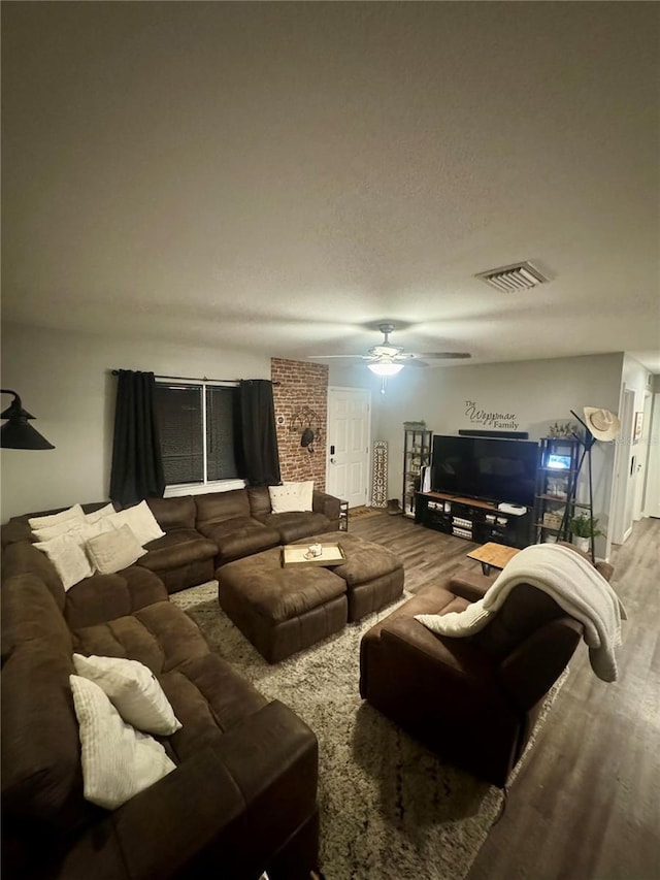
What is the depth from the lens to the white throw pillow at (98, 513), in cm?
331.1
